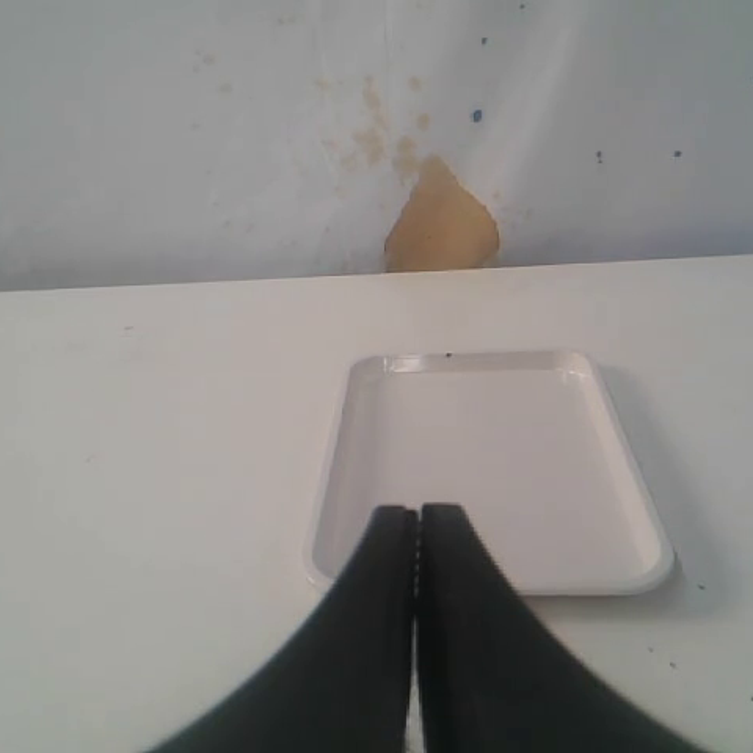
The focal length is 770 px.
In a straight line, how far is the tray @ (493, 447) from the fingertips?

about 35.4 centimetres

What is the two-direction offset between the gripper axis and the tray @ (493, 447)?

right 5.3 centimetres, down 15.3 centimetres

